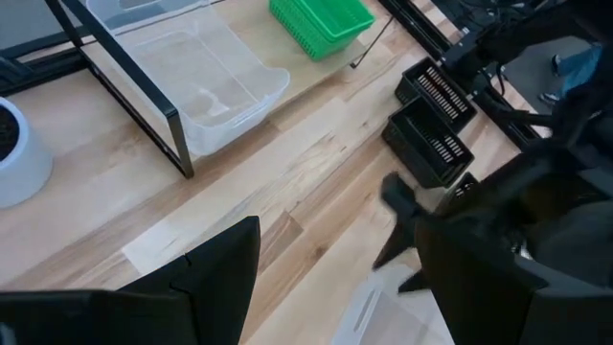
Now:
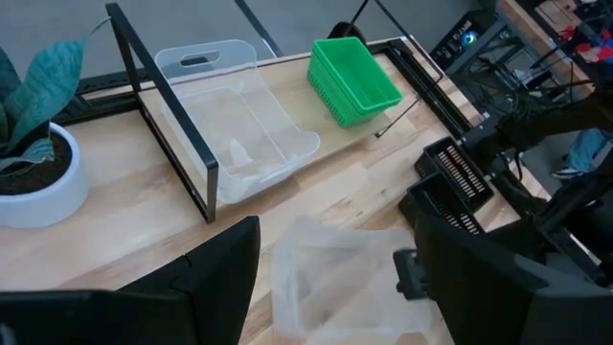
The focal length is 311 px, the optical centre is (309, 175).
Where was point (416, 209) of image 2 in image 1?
[399, 137]
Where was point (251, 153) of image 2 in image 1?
[221, 99]
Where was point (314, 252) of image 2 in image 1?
[301, 192]
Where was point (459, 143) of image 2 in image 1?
[439, 63]
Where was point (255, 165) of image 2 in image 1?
[226, 111]
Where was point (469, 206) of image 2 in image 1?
[453, 127]
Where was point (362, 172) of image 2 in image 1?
[342, 107]
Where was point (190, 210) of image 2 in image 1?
[166, 168]
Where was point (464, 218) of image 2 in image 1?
[448, 140]
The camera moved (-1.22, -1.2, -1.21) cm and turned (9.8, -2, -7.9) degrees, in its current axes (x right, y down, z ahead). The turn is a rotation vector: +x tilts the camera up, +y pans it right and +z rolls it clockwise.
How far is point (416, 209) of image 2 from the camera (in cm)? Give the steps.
Match in image 1: (399, 137)
Lens distortion: small
With the camera's turn undone = (399, 137) rotated by (-9.8, 2, 7.9) degrees = (411, 204)
Disparity in x = 411 - 416 = -5 px, too small to triangulate
Depth: about 54.6 cm
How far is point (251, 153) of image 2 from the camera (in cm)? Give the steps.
Match in image 1: (221, 99)
Lens distortion: small
With the camera's turn undone = (221, 99) rotated by (-9.8, 2, 7.9) degrees = (242, 144)
Disparity in x = 242 - 251 = -9 px, too small to triangulate
Depth: about 44.7 cm
